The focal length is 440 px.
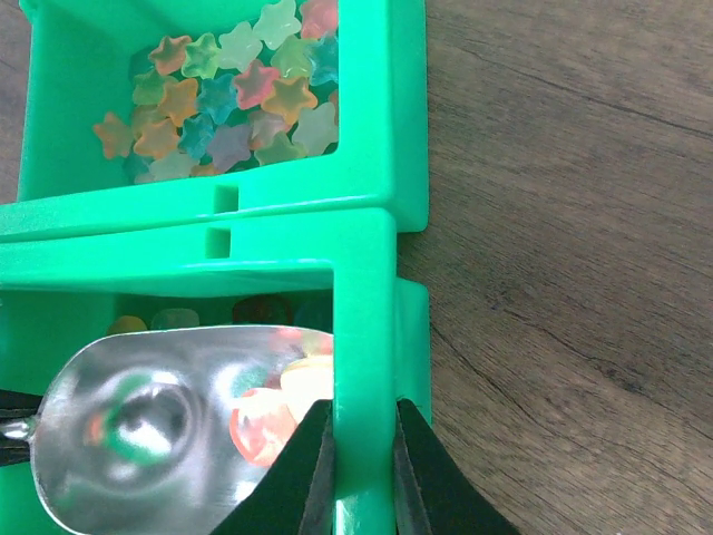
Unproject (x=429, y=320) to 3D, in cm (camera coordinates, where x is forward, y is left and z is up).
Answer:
(14.8, -2.5, -1.8)

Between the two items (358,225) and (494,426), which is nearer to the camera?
(358,225)

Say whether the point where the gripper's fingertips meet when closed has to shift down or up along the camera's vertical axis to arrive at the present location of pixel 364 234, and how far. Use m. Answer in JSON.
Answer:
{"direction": "up", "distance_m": 0.040}

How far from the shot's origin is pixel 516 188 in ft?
0.471

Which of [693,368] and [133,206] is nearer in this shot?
[133,206]

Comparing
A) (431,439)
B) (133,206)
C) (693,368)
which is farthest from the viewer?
(693,368)

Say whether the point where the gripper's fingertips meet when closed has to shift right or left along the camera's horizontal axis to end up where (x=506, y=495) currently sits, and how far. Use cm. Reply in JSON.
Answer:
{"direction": "right", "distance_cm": 4.6}

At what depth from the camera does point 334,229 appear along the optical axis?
8.2 cm

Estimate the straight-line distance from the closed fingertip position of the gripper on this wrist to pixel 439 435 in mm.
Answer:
60

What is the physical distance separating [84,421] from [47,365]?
0.049 m

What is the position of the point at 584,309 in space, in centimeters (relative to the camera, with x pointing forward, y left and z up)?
(13.3, -7.1, -1.3)

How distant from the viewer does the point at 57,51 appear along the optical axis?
0.184 metres

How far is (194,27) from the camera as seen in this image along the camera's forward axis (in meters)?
0.196

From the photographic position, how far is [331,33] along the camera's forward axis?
17.0 cm

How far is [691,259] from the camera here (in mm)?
124

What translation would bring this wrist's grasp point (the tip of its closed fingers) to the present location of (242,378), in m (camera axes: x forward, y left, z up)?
(0.035, 0.035, 0.001)

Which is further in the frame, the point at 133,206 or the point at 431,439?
the point at 133,206

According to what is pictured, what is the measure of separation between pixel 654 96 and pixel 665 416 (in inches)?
3.74

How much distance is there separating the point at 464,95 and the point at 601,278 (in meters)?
0.077

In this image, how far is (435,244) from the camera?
0.498 ft

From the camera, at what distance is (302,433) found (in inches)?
2.92

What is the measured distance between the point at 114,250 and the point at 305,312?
71 millimetres

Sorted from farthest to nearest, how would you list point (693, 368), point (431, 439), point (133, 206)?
point (693, 368)
point (133, 206)
point (431, 439)

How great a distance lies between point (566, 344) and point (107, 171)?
0.656 ft

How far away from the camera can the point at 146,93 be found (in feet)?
0.668

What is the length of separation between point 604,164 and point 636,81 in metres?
0.027

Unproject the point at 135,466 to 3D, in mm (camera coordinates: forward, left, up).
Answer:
(134, 68, -62)
